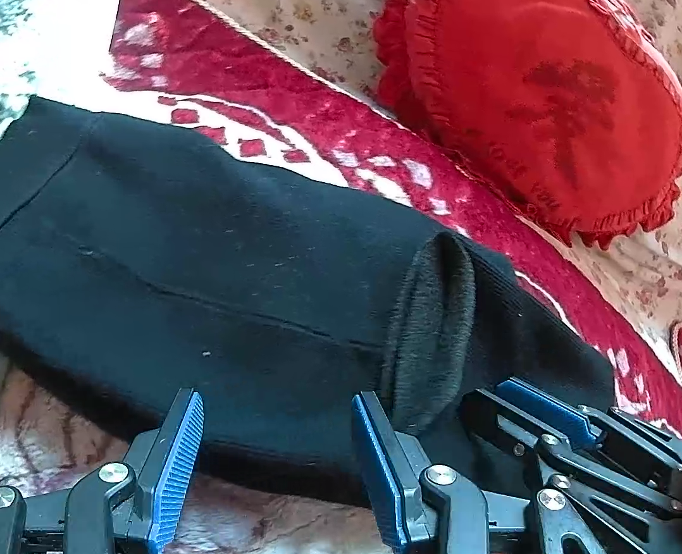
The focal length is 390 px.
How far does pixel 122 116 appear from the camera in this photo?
0.562ft

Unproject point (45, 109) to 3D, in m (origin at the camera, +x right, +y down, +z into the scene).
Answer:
(-0.152, -0.096, 0.151)

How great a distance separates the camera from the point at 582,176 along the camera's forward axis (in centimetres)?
35.4

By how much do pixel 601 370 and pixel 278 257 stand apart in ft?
0.680

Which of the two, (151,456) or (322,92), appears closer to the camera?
(151,456)

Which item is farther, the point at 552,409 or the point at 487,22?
the point at 487,22

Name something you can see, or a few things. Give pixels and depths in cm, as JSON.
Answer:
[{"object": "red heart-shaped frilled cushion", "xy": [533, 78], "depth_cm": 30.6}, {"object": "black pants", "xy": [179, 275], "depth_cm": 14.6}]

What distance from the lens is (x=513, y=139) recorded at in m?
0.350

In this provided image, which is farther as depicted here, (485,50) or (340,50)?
(340,50)

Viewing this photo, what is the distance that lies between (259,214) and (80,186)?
3.30 inches

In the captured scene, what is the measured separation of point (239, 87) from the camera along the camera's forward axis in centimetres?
28.7

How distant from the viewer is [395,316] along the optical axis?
171 mm

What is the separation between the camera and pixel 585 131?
0.323m

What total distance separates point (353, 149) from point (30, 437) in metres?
0.265

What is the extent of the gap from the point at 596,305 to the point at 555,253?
0.219 feet

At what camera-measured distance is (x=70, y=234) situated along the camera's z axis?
0.132 m

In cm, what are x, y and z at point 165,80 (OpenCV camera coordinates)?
(-13.4, -16.4, 26.4)

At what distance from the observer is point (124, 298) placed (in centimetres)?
13.2
